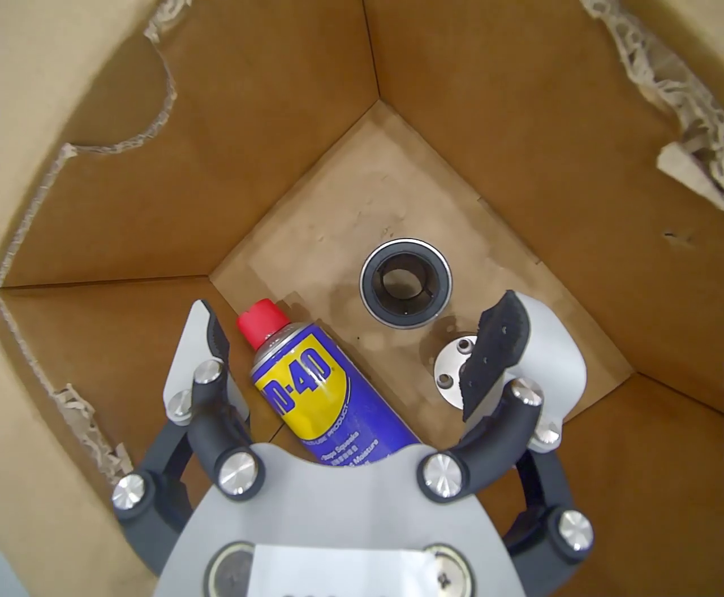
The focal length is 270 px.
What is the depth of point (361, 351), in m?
0.230
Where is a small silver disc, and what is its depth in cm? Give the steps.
Position in the image: (449, 367)
Edges: (445, 400), (457, 338)
Apparent span = √((457 - 445)² + (400 - 338)²) = 63 px
Real span ≈ 4.7 cm
Depth = focal length · real span / apparent span = 270 · 4.7 / 63 = 20.1 cm
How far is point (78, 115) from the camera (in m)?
0.090
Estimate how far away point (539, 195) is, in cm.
13.6
